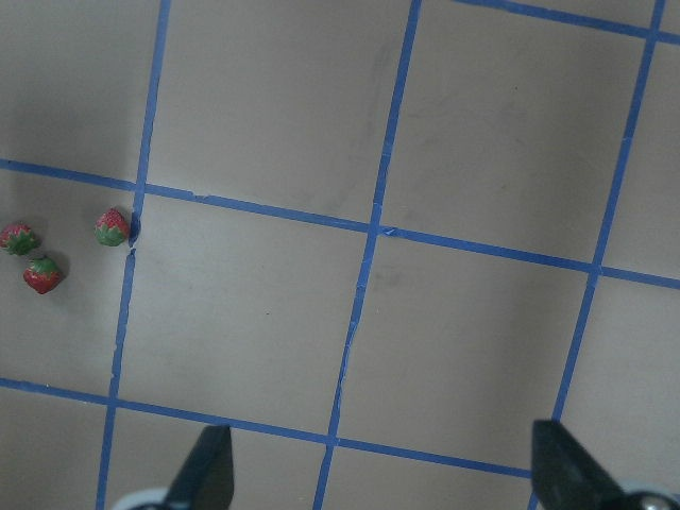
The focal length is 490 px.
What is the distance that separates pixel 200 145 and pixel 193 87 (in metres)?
0.057

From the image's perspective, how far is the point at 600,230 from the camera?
514 millimetres

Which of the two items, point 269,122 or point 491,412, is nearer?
point 269,122

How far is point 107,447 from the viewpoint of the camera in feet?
1.800

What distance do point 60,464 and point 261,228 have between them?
1.161 ft

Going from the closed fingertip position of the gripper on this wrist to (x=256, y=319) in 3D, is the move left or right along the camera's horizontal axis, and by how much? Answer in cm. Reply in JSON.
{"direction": "left", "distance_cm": 10.3}

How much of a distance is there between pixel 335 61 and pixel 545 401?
16.71 inches

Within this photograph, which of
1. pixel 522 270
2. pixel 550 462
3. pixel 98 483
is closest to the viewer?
pixel 550 462

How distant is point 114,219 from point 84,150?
81 millimetres

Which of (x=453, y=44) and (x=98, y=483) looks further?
(x=98, y=483)

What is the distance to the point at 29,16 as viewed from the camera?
48.5cm

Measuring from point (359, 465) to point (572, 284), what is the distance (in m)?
0.305

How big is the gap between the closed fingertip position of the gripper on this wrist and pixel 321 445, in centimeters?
41.8

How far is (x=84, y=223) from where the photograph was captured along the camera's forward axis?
1.685 feet

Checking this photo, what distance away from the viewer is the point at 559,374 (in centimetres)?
53.6

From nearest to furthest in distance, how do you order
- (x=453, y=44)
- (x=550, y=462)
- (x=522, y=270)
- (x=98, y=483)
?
(x=550, y=462), (x=453, y=44), (x=522, y=270), (x=98, y=483)

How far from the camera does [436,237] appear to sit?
0.516 metres

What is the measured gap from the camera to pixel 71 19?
1.593 ft

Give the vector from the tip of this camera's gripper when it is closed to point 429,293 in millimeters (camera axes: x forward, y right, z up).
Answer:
(364, 82, 18)

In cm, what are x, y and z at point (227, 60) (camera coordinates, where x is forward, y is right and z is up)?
(49.1, -11.3, 19.6)

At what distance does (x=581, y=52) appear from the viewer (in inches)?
19.23

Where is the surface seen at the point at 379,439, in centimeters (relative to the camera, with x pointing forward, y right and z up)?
(54.7, 4.3, -20.3)

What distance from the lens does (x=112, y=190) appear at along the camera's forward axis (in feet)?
1.669

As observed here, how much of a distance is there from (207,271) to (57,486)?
0.305 m

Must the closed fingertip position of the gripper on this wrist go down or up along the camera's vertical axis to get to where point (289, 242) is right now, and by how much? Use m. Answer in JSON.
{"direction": "up", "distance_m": 0.072}

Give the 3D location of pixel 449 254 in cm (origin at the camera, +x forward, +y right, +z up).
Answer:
(51.8, 11.4, 0.2)

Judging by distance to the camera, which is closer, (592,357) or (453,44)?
(453,44)
